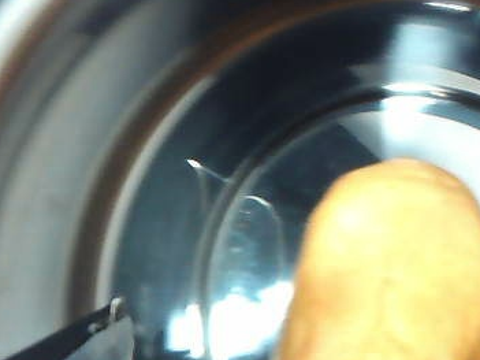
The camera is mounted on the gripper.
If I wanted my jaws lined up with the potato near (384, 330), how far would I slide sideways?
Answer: It's 12 mm right.
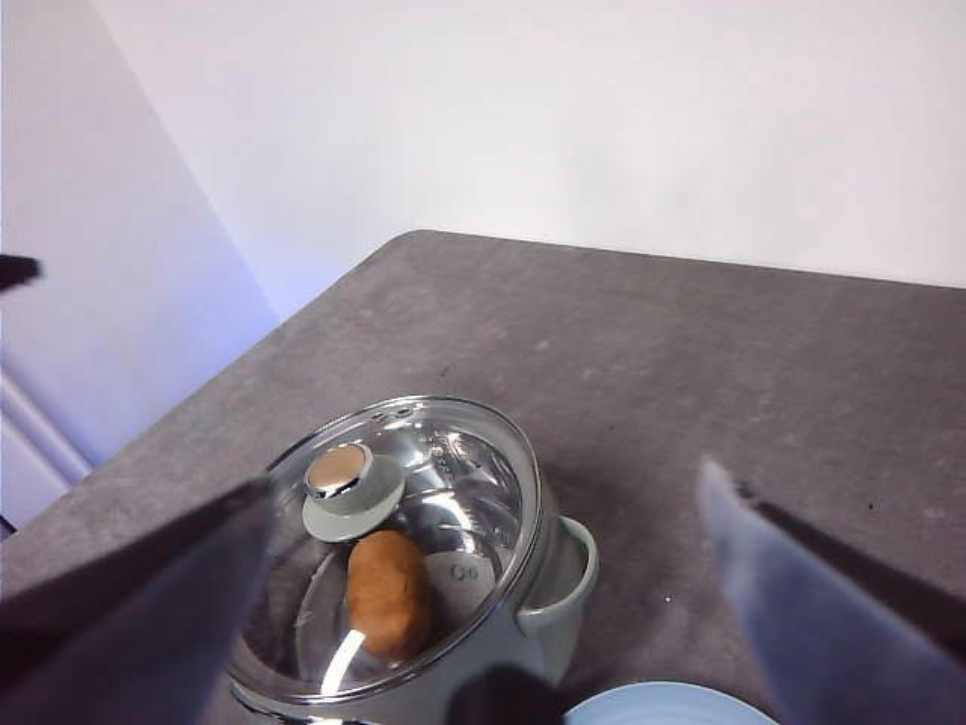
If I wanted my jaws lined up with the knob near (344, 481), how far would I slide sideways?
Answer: It's 98 mm left.
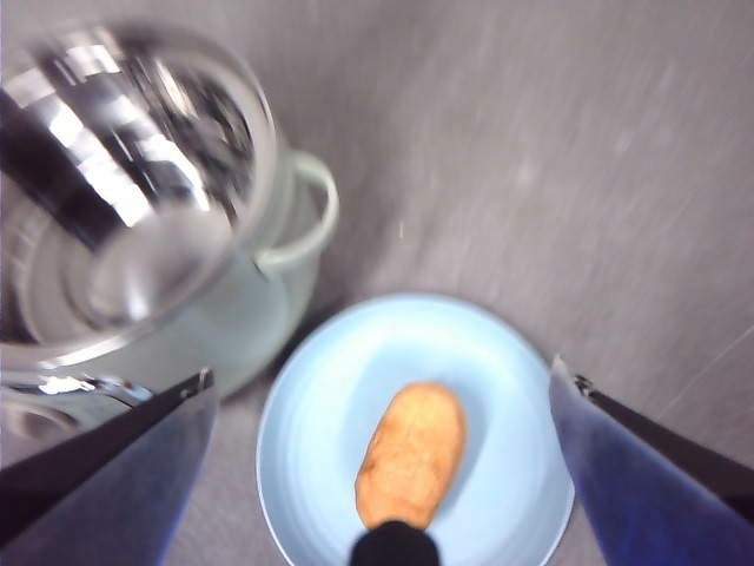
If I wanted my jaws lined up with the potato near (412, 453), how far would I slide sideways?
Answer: It's 15 mm right.
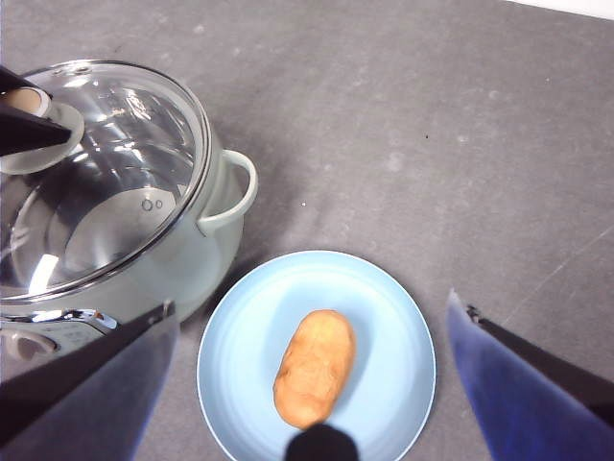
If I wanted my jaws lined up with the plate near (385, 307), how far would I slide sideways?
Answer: It's 66 mm right.
